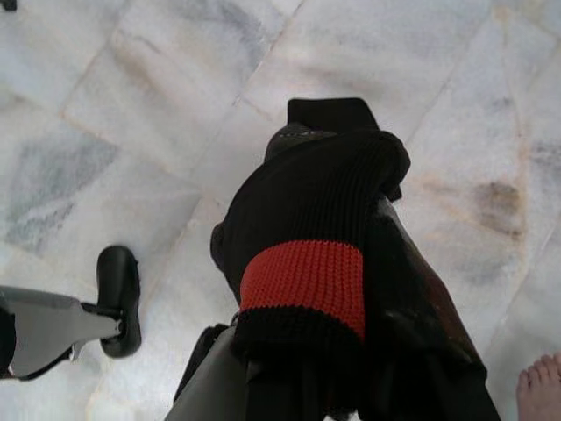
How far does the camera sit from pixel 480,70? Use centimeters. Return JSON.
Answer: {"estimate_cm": 70.8}
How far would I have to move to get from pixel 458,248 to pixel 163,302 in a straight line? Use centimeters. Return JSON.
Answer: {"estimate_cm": 56.2}
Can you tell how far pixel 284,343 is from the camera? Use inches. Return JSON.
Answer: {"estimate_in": 3.4}
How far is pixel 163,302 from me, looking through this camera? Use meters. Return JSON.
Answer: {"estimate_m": 0.647}
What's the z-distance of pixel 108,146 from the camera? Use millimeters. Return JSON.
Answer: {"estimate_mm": 663}
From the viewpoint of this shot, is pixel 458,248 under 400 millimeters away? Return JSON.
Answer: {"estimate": false}
